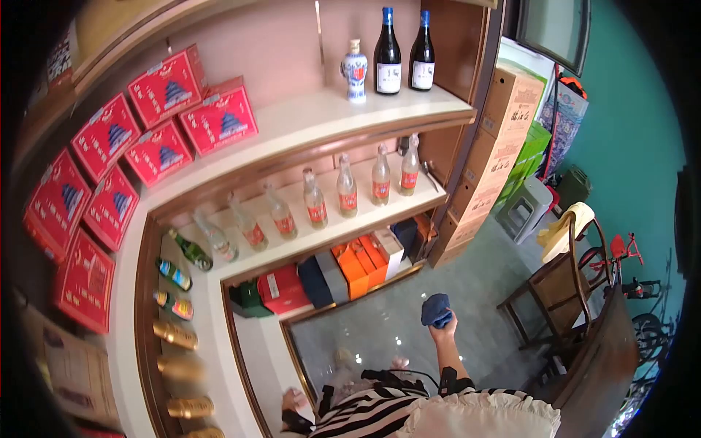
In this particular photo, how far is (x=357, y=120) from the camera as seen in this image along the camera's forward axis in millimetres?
558

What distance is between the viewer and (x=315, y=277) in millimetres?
1071

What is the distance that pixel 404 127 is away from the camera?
21.79 inches

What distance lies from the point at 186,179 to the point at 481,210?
1256 millimetres

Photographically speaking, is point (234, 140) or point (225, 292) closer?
point (234, 140)

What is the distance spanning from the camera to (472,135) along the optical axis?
717 millimetres

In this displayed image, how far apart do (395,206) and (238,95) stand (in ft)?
2.204

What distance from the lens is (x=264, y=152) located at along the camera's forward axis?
470 millimetres

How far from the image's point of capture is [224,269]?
0.745 metres

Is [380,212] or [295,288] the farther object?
[295,288]

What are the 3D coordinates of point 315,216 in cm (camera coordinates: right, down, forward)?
(-11.9, -2.1, 75.6)

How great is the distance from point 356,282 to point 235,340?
0.592 m

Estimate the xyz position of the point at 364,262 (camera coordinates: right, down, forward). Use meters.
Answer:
(0.067, 0.189, 1.057)

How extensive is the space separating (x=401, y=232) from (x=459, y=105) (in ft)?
2.036

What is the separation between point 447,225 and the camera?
3.802ft

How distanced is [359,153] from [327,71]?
17.68 inches

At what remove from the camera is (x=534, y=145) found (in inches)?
49.28

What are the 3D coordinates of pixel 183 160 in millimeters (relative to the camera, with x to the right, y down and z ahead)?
(-446, -166, 462)

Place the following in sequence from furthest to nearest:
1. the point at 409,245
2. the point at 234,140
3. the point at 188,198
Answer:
the point at 409,245, the point at 234,140, the point at 188,198

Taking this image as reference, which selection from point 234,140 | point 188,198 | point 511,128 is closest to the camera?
point 188,198

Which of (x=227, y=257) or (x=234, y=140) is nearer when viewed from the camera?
(x=234, y=140)

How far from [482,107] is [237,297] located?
54.78 inches

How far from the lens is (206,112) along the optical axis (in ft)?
1.328
